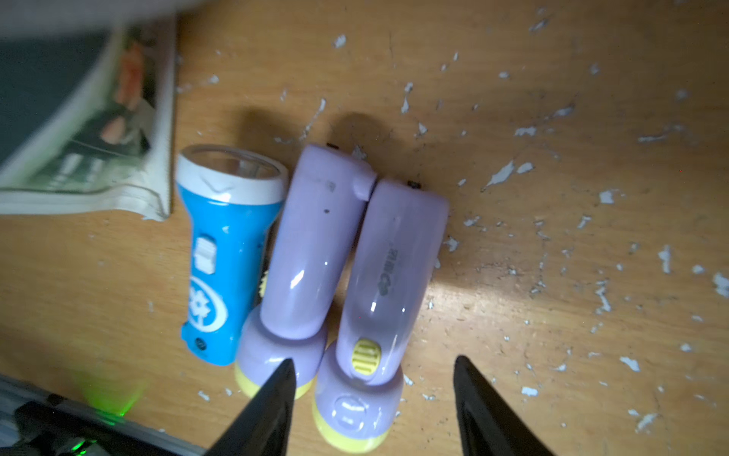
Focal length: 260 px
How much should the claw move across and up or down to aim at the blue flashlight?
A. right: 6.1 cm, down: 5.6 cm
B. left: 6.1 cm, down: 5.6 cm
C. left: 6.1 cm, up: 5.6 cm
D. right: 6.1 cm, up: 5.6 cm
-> C.
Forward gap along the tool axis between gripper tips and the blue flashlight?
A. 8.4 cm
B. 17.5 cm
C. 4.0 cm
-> C.
